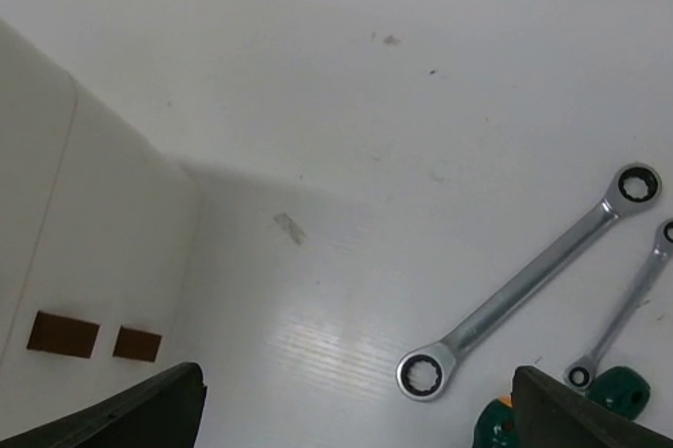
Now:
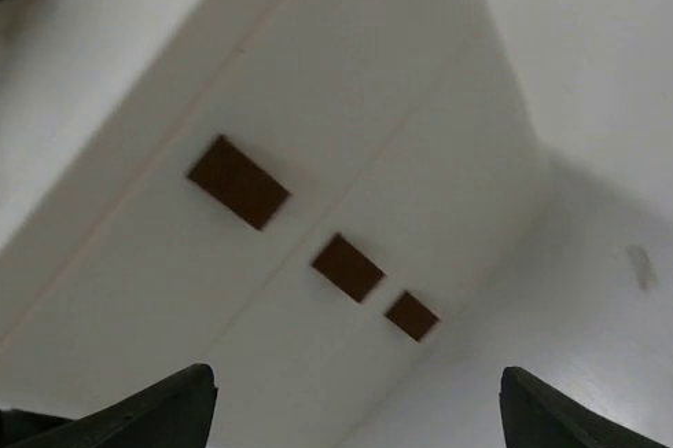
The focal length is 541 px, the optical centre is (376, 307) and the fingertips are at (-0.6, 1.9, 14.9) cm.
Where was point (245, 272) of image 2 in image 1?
out of view
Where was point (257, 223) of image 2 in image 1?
out of view
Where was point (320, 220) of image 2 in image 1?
[18, 309]
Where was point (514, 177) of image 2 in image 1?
[162, 197]
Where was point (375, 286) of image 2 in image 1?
[96, 337]
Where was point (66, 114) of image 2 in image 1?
out of view
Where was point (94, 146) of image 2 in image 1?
out of view
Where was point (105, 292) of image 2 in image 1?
out of view
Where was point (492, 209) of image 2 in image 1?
[158, 230]
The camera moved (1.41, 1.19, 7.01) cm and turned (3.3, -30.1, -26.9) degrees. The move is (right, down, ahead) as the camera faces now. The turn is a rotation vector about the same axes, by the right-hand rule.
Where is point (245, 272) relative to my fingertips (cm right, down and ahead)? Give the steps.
In image 1: out of view, so can't triangulate
Estimated depth ≈ 23.5 cm
Right of the camera = (x - centre x) × depth / focal length = (245 - 376) × 23.5 / 541 = -5.7 cm
Down from the camera = (y - centre y) × depth / focal length = (272 - 307) × 23.5 / 541 = -1.5 cm
From the fingertips = (right, down, depth) - fingertips = (-5.7, -1.5, 23.5) - (-0.6, 1.9, 14.9) = (-5.1, -3.4, 8.6) cm
Between the fingers? no
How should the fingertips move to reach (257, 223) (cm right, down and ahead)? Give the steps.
In image 1: out of view, so can't triangulate
Estimated depth ≈ 22.1 cm
Right of the camera = (x - centre x) × depth / focal length = (257 - 376) × 22.1 / 541 = -4.9 cm
Down from the camera = (y - centre y) × depth / focal length = (223 - 307) × 22.1 / 541 = -3.4 cm
From the fingertips = (right, down, depth) - fingertips = (-4.9, -3.4, 22.1) - (-0.6, 1.9, 14.9) = (-4.3, -5.3, 7.2) cm
Between the fingers? no
